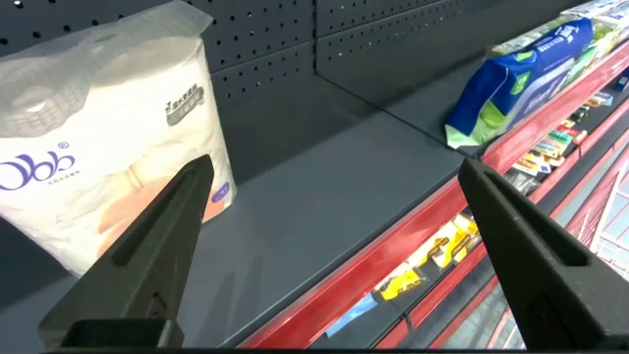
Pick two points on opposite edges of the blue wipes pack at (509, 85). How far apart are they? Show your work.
Actual size ~ 21.2 cm
Edge pixels: (445, 133), (593, 24)
Size in pixels = sqrt((593 - 445)**2 + (133 - 24)**2) = 184 px
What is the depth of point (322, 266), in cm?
27.6
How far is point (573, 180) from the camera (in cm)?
115.0
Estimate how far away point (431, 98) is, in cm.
46.9
